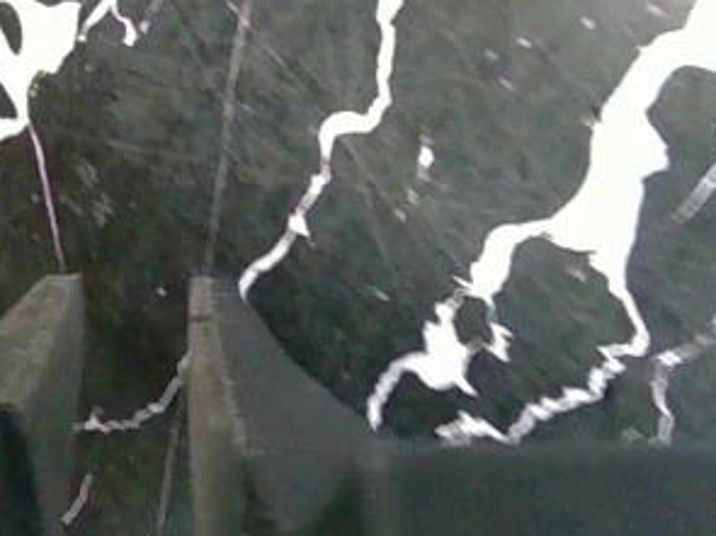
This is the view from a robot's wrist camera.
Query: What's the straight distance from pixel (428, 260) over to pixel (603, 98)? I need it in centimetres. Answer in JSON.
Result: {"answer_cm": 3.3}
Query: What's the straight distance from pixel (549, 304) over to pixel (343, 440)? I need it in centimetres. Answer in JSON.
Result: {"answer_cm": 6.7}
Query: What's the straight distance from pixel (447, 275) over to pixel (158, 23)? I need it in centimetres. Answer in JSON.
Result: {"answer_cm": 6.1}
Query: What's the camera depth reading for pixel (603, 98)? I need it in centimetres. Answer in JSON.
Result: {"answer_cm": 14.4}
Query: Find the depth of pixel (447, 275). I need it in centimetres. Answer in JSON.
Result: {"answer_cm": 15.5}
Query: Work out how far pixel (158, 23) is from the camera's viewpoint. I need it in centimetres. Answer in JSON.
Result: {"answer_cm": 16.7}
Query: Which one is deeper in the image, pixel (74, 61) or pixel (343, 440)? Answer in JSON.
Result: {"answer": "pixel (74, 61)"}
